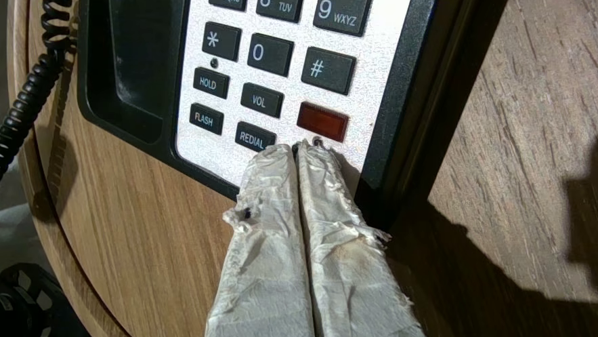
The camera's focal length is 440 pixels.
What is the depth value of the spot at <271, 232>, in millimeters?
The depth is 91 mm.
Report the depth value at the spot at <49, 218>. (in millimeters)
272 mm from the camera.
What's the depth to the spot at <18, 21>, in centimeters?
Depth: 26.5 cm.
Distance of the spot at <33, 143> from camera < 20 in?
Yes.
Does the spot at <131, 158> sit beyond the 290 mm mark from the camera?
No.
